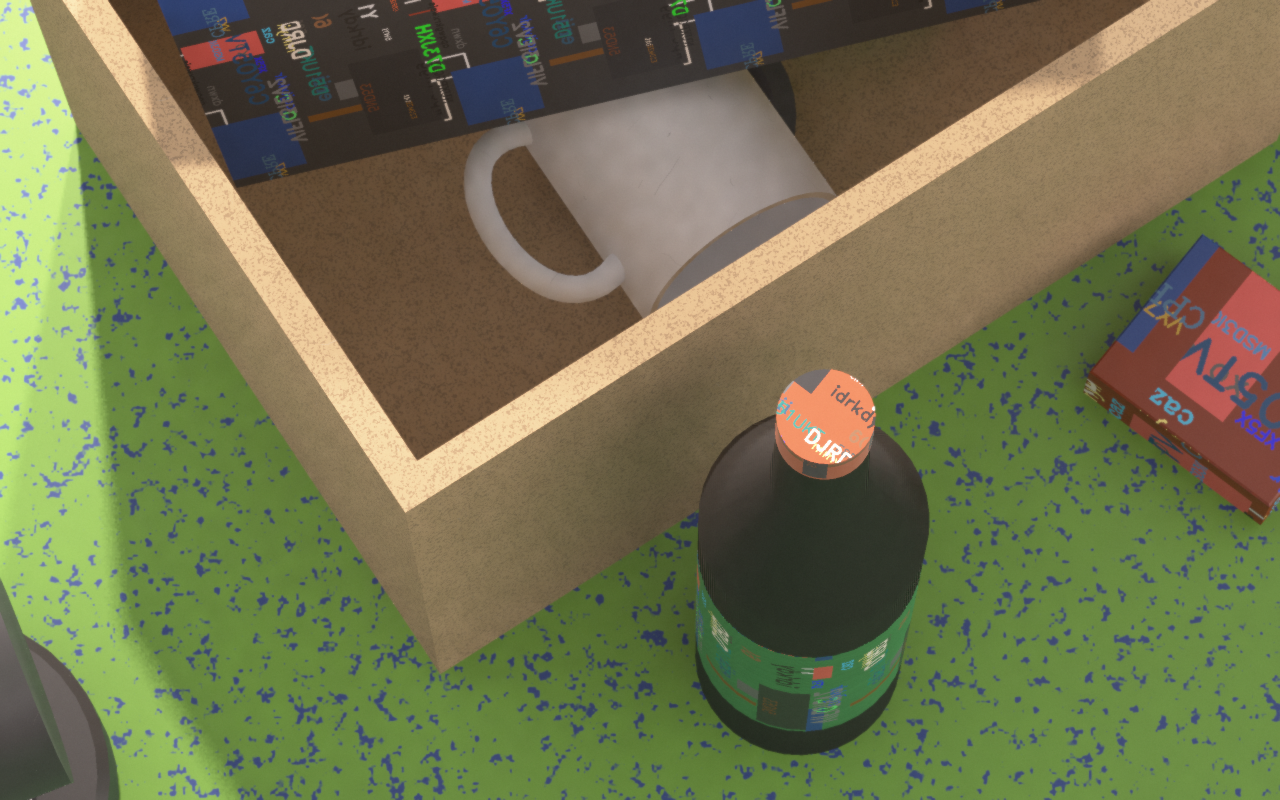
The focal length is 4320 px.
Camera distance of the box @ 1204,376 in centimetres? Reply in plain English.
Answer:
Roughly 160 cm.
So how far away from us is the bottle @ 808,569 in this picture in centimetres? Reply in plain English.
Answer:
Somewhere near 138 cm.
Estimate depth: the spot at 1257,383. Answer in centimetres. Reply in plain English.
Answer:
Depth: 160 cm.
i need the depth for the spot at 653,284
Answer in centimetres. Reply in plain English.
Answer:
It's about 154 cm away.
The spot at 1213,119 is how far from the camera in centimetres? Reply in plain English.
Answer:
Roughly 157 cm from the viewpoint.
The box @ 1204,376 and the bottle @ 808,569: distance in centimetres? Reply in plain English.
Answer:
roughly 27 cm
